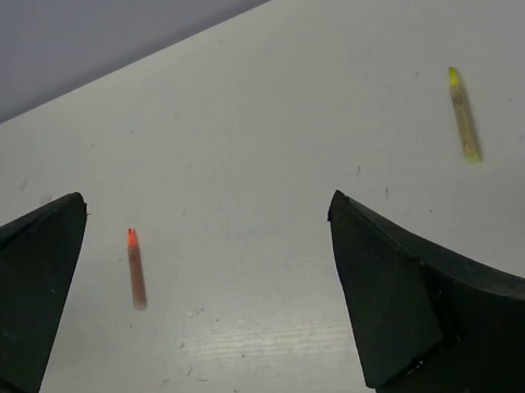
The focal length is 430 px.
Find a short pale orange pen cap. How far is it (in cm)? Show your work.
Position in the image: (132, 241)
Edge pixels: (130, 228), (141, 309)
Apparent span = sqrt((141 - 130)^2 + (309 - 228)^2) = 82 px
Real span: about 10.5 cm
Distance = focal length * real span / apparent span = 430 * 10.5 / 82 = 55.1 cm
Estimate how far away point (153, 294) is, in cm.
49.9
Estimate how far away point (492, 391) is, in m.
0.064
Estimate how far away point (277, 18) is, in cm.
59.3
